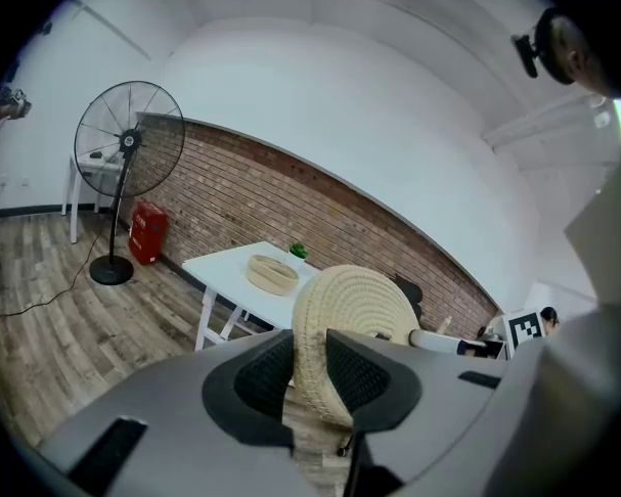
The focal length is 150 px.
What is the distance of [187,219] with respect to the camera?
1.20 m

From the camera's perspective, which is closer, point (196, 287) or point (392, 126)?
point (392, 126)

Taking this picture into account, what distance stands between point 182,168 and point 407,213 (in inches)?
79.24

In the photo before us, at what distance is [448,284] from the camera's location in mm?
1247

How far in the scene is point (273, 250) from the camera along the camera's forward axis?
112.2cm

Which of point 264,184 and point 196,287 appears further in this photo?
point 196,287

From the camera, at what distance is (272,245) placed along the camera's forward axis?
1.20 m

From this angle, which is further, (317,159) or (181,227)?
(181,227)

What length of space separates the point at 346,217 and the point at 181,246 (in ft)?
5.09

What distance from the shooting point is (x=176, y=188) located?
1164 millimetres

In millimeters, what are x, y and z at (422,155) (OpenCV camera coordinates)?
(874, -734, 964)

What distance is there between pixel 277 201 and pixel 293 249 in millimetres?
497

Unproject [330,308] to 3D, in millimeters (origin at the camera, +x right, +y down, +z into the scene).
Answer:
(18, 51, 127)

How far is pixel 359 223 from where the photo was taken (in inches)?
46.81

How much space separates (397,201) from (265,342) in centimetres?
121.7

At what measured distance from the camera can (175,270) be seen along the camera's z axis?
1270 millimetres

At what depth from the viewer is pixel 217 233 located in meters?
1.22

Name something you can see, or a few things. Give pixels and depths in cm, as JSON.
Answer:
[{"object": "box", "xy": [271, 273], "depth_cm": 53.8}]
